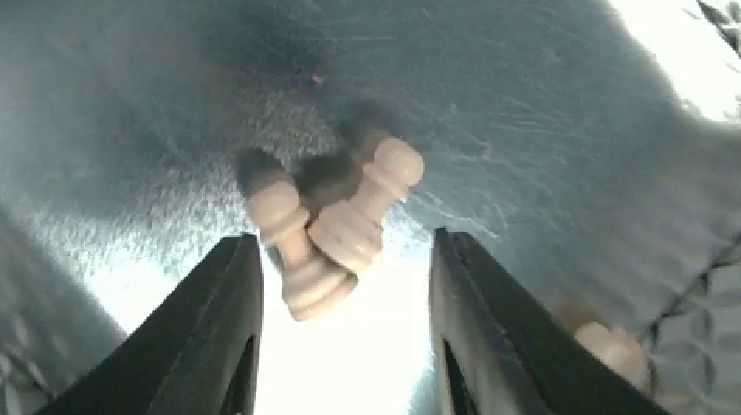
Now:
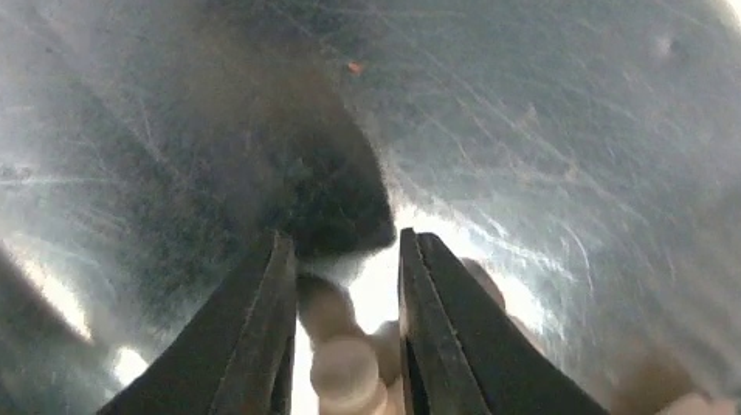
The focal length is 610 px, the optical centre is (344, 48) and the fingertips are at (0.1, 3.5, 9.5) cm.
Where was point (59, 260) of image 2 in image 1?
[102, 232]
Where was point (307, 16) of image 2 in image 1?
[281, 43]
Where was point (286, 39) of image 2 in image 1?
[266, 61]
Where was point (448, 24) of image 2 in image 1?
[385, 45]
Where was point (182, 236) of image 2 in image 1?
[194, 210]
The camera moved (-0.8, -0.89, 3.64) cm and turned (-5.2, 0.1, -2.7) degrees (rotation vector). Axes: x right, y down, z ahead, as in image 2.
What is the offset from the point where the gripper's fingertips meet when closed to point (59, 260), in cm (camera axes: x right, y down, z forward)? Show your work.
Match in image 1: (102, 232)
Lens distortion: small
Corrected for the turn = (102, 232) rotated by (5.2, -0.1, 2.7) degrees = (99, 162)
Parallax in y = 162 - 260 = -98 px
Pixels from centre = 162 - 48 = 114 px
Depth = (focal length · move down - pixels from centre · move ahead) / parallax = (610 · (-0.89) - 114 · 3.64) / (-98) = (-542.9 - 414.96) / (-98) = -957.86 / (-98) = 9.8 cm
Right of the camera = (x - centre x) · depth / focal length = (59 - 344) · 9.8 / 610 = -4.6 cm
Down from the camera = (y - centre y) · depth / focal length = (260 - 48) · 9.8 / 610 = 3.4 cm
From the fingertips = (right, down, depth) - fingertips = (-4.6, 3.4, 9.8) - (0.1, 3.5, 9.5) = (-4.7, -0.1, 0.3) cm
Would closing now pinch that exact spot? maybe
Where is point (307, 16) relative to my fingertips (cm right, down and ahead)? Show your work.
Match in image 1: (281, 43)
Lens distortion: small
Corrected for the turn = (281, 43) rotated by (5.2, -0.1, 2.7) degrees = (281, -16)
Parallax in y = -16 - 16 = -32 px
Pixels from centre = -16 - 48 = -64 px
Depth = (focal length · move down - pixels from centre · move ahead) / parallax = (610 · (-0.89) - (-64) · 3.64) / (-32) = (-542.9 - (-232.96)) / (-32) = -309.94 / (-32) = 9.7 cm
Right of the camera = (x - centre x) · depth / focal length = (307 - 344) · 9.7 / 610 = -0.6 cm
Down from the camera = (y - centre y) · depth / focal length = (16 - 48) · 9.7 / 610 = -0.5 cm
From the fingertips = (right, down, depth) - fingertips = (-0.6, -0.5, 9.7) - (0.1, 3.5, 9.5) = (-0.7, -4.0, 0.2) cm
Would closing now pinch that exact spot? no
